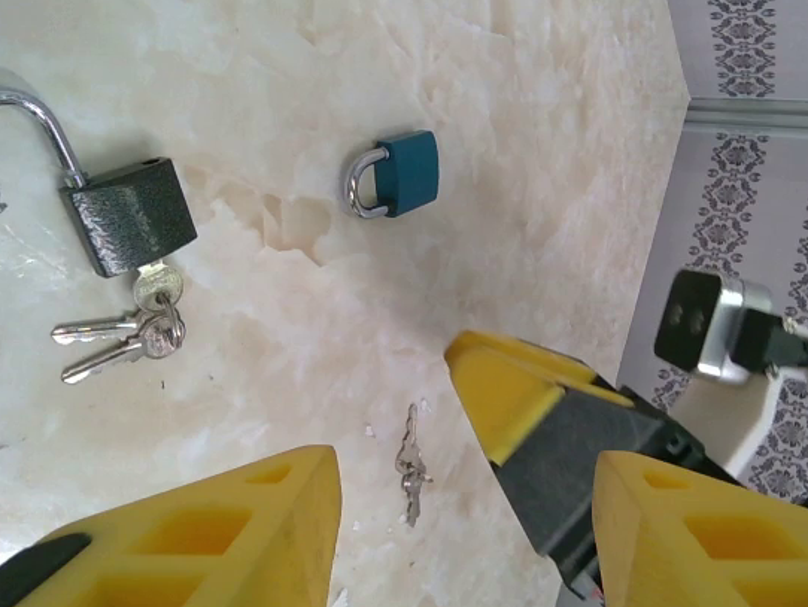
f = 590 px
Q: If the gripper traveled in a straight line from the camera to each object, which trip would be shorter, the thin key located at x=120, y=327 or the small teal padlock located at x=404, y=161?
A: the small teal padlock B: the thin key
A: B
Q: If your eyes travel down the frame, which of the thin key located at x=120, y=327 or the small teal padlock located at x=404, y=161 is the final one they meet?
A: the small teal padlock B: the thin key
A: B
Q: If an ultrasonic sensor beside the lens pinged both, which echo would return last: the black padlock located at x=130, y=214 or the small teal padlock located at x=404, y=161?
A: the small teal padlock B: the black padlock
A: A
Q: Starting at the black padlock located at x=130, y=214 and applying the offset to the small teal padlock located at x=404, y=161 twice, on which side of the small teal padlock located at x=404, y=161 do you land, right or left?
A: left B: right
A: B
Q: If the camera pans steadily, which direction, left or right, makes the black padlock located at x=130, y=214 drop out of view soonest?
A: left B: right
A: B
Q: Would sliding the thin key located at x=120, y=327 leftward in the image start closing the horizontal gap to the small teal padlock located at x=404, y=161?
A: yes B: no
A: B
